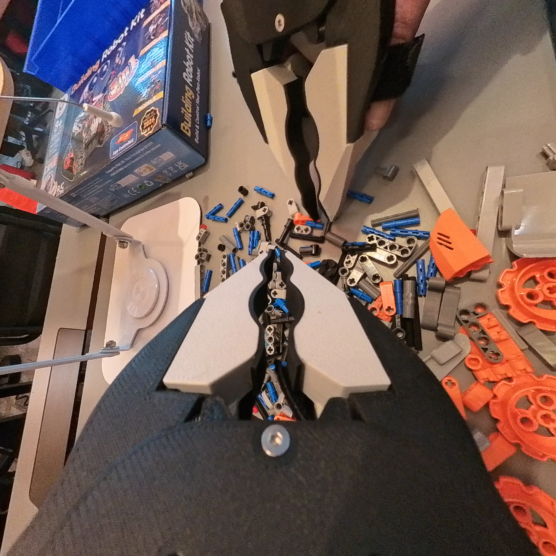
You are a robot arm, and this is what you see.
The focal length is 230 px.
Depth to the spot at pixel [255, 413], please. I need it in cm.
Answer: 19.5
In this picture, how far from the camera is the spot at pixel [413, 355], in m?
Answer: 0.072
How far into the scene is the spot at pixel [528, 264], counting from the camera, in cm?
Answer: 12.6
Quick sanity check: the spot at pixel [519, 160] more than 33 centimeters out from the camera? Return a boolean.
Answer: false
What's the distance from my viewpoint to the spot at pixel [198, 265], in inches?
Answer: 9.8
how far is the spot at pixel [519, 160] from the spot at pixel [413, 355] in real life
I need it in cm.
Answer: 15.6
